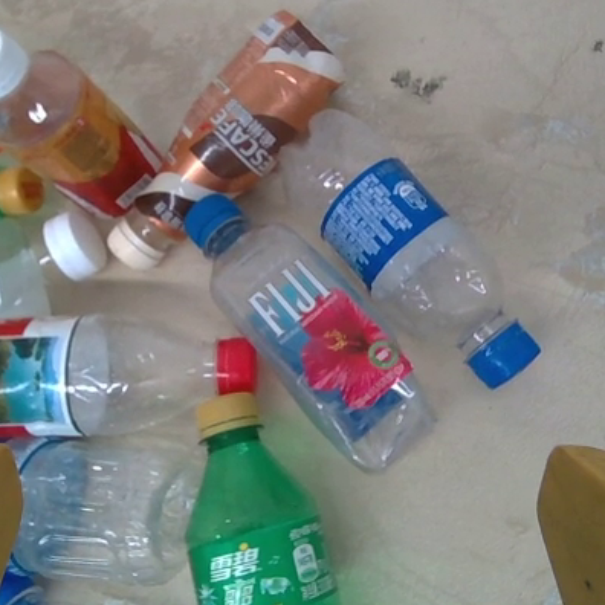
Operator: Moving the blue label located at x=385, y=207 horizontally to reach the green soda bottle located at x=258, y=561: right or left?
(1) left
(2) right
Robot: 1
Operator: The blue label remains still. In the picture, must the green soda bottle travel down or up to get to it?
(1) down
(2) up
Robot: 2
